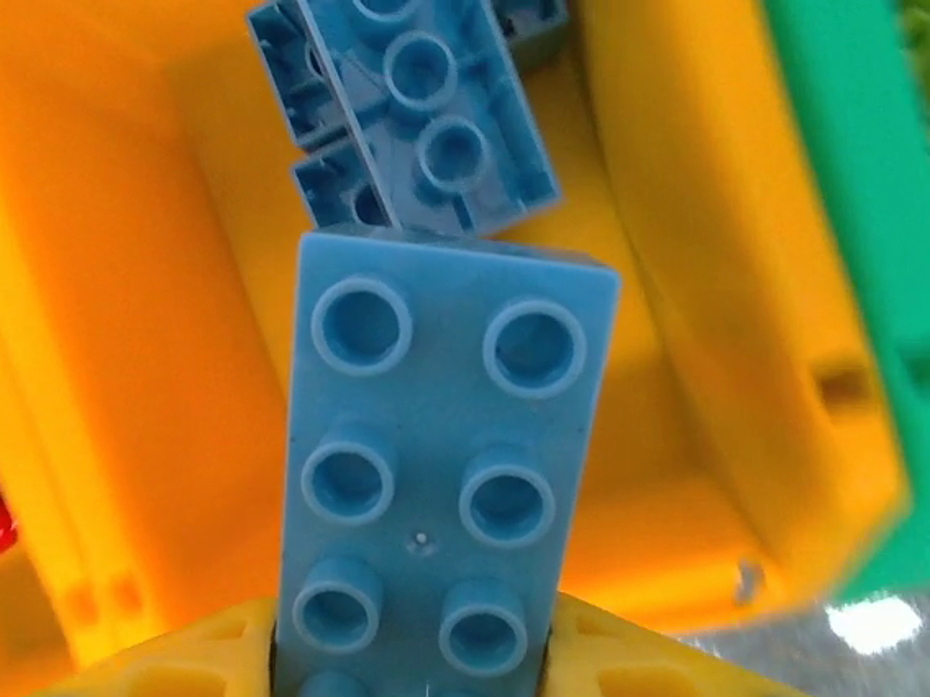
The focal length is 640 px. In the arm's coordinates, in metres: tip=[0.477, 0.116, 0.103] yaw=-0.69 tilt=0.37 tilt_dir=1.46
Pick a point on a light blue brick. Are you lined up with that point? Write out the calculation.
Light blue brick: at (430, 494)
Going straight down, the gripper lands at: (414, 629)
Offset right in the picture ≈ 0.005 m
Offset up in the picture ≈ 0.026 m
Picture right, in the arm's axes = (cos(yaw), sin(yaw)) = (cos(-0.69), sin(-0.69)) = (0.771, -0.637)
Picture up, in the arm's axes = (-sin(yaw), cos(yaw)) = (0.637, 0.771)
Move = offset right × picture right + offset up × picture up = 0.005 × (0.771, -0.637) + 0.026 × (0.637, 0.771) = (0.020, 0.017) m
New position = tip + move = (0.477, 0.116) + (0.020, 0.017) = (0.497, 0.133) m
Distance to move = √(0.020² + 0.017²) = 0.026 m
Lined up (within 0.02 m)? 0.026 ≥ 0.02, so no
